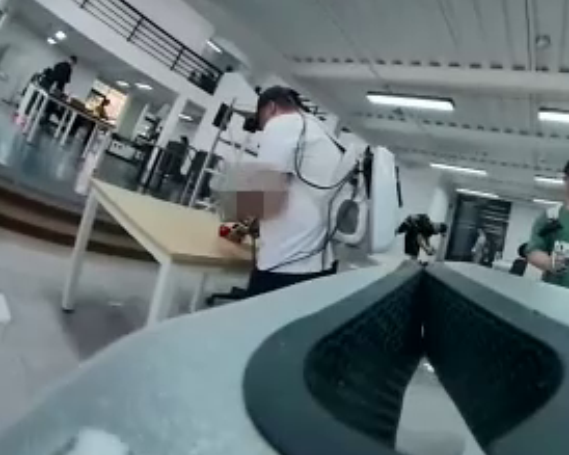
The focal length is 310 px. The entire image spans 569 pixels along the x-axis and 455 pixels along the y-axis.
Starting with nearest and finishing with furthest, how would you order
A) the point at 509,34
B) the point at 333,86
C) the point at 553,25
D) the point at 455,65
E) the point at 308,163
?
the point at 308,163 < the point at 553,25 < the point at 509,34 < the point at 455,65 < the point at 333,86

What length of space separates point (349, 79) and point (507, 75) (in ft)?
6.562

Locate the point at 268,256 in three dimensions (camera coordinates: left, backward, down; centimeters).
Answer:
(5.4, -117.6, 10.0)

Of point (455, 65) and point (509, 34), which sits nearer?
point (509, 34)

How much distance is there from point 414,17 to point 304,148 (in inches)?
81.29

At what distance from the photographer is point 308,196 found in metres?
1.096

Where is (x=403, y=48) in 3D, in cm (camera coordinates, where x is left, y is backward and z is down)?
(-114.1, -268.6, -180.7)

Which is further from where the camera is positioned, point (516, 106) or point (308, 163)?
point (516, 106)

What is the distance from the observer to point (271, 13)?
3.057 m

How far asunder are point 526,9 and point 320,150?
199.3 cm

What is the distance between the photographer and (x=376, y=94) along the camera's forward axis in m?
3.444

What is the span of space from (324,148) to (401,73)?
263.4cm

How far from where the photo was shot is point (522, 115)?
2.873 m

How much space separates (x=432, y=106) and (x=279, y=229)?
107.63 inches

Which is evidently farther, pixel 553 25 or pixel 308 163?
pixel 553 25

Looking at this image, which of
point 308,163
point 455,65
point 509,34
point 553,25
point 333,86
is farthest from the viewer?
point 333,86

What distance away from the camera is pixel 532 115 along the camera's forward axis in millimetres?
2759

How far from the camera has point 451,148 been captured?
418.8 centimetres

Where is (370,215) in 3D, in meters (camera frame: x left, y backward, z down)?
(-0.288, -1.077, -0.034)

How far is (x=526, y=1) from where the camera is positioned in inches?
51.22

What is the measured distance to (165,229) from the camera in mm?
1371

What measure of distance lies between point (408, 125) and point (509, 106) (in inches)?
66.16

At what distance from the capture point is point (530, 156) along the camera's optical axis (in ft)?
11.335
